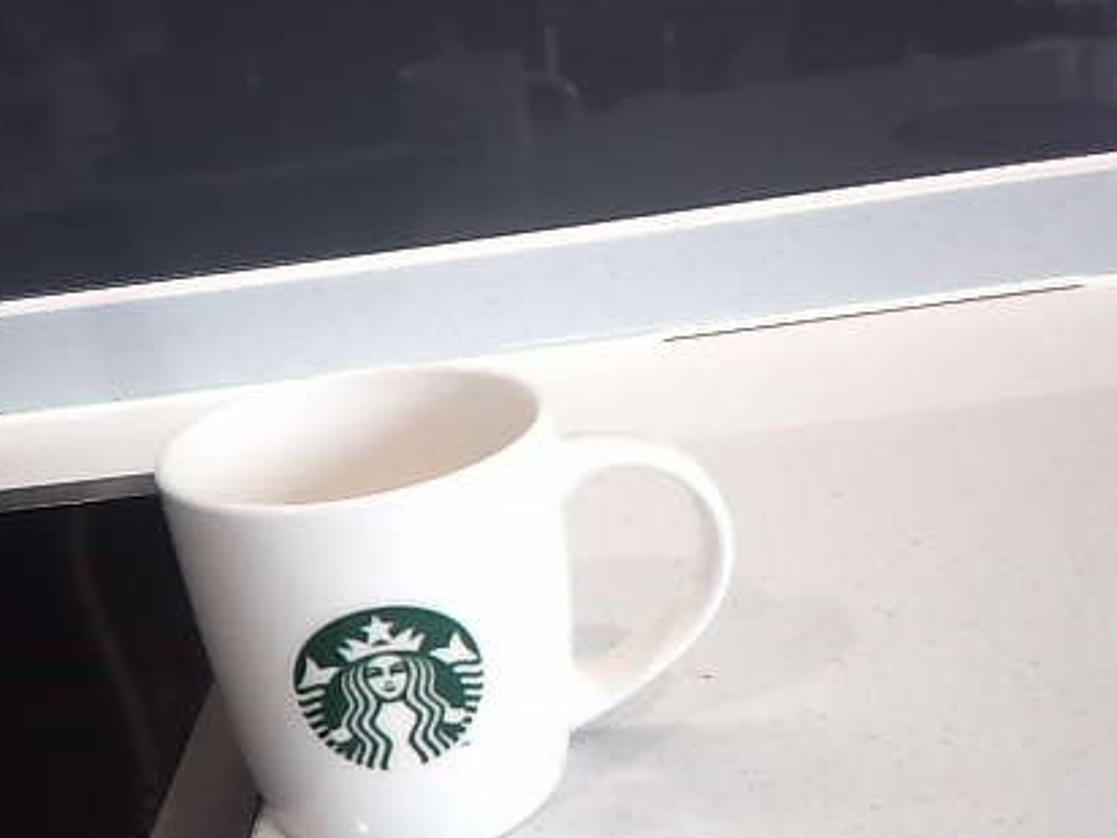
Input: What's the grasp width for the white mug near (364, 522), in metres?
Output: 0.119
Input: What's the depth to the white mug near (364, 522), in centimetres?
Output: 23.3
